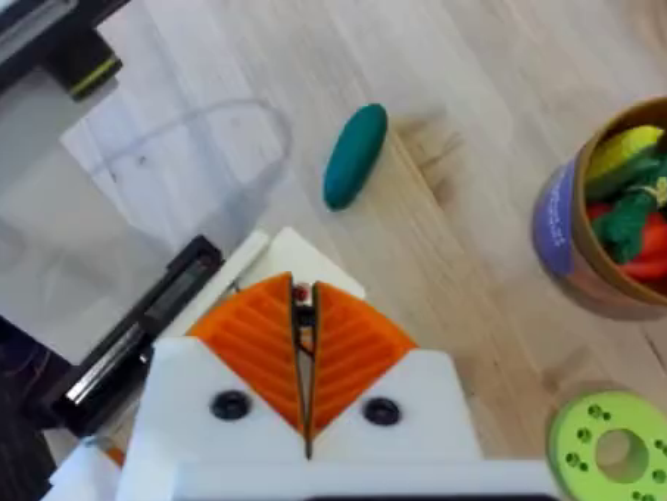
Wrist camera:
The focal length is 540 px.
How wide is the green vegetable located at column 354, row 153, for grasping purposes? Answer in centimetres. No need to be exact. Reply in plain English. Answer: The estimated width of the green vegetable located at column 354, row 153 is 3 cm.
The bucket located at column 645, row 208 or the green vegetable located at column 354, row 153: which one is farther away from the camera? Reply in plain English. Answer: Of the two, the bucket located at column 645, row 208 and the green vegetable located at column 354, row 153, the farther is the green vegetable.
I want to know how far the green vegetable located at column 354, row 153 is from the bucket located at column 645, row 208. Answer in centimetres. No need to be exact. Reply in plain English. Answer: As the crow flies, the green vegetable located at column 354, row 153 to the bucket located at column 645, row 208 is 20 cm.
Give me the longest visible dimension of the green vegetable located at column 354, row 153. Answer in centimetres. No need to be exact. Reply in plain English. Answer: In the real world, the longest dimension of the green vegetable located at column 354, row 153 is about 9 cm.
